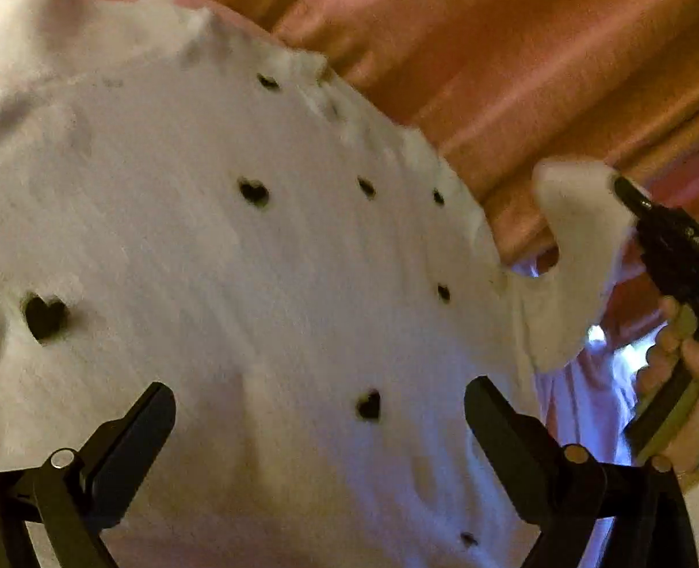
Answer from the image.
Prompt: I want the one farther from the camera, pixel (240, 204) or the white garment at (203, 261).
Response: pixel (240, 204)

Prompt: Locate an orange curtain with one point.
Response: (491, 19)

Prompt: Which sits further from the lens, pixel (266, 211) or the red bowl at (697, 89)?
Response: no red bowl visible

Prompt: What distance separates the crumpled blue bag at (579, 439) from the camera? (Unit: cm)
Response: not in this picture

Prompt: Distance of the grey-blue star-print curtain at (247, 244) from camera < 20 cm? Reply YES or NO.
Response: not in frame

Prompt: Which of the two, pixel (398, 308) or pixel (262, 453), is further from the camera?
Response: pixel (398, 308)

